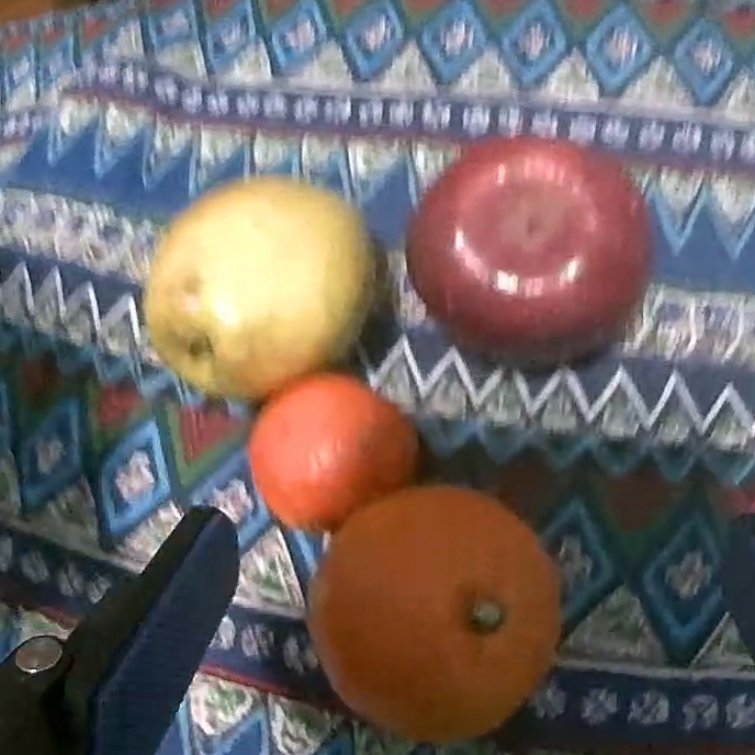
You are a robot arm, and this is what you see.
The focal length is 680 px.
Tapping the yellow apple at (259,300) on its right edge sends it which way, toward the centre or away from the centre of the image? away from the centre
Which direction, right or left, must x grow across the image so that the yellow apple at (259,300) gets a smaller x than the red apple at (533,245)? right
Which side should I shove the red apple at (533,245) from, left or right, so it slides out of the frame across the closer side edge? left
